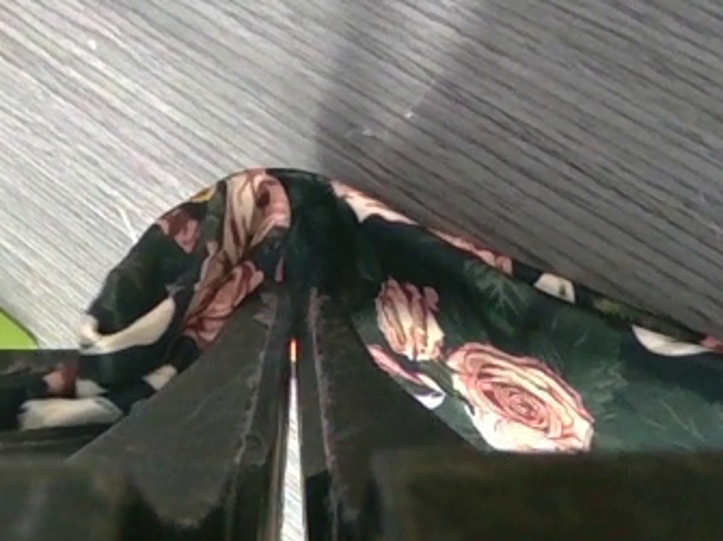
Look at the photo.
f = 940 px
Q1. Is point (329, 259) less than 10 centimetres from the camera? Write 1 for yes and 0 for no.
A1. 0

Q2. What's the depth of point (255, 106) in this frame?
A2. ~15.9 centimetres

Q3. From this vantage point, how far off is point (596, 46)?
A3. ~11.7 centimetres

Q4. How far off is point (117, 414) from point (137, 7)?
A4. ~8.1 centimetres

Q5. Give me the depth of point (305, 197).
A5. ~14.7 centimetres

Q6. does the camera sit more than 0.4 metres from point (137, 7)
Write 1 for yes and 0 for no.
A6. 0

